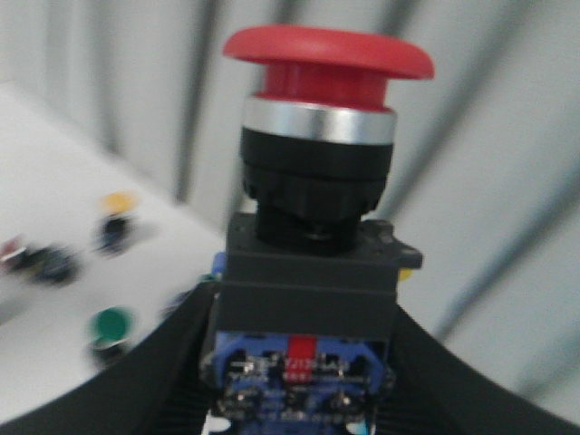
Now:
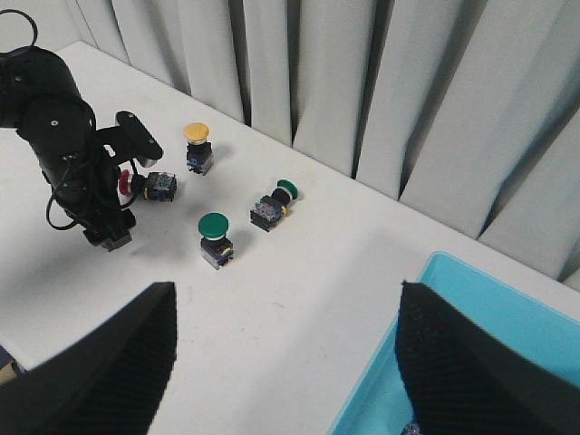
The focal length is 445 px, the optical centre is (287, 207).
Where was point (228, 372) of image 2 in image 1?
out of view
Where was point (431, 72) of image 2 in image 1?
[400, 174]
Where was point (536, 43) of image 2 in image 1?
[520, 159]
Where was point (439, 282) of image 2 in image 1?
hidden
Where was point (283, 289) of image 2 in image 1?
hidden
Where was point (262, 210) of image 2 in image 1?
hidden
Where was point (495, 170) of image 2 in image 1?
[455, 290]
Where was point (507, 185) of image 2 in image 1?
[464, 308]
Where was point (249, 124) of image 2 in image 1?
[183, 202]
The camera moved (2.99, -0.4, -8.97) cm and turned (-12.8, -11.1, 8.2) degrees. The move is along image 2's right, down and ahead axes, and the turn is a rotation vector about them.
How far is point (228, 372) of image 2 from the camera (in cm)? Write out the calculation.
In image 1: out of view, so can't triangulate
Depth: about 51.6 cm
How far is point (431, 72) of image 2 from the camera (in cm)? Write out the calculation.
In image 1: (400, 174)
Lens distortion: small
With the camera's turn undone = (400, 174) rotated by (12.8, 11.1, -8.2) degrees = (492, 39)
Shift in x = 492 - 431 = 61 px
Pixels from centre = 492 - 287 = 205 px
Depth = (focal length * move right - pixels from centre * move ahead) / shift = (445 * 2.99 - 205 * (-8.97)) / 61 = (1330.55 - (-1838.85)) / 61 = 3169.4 / 61 = 52.0 cm
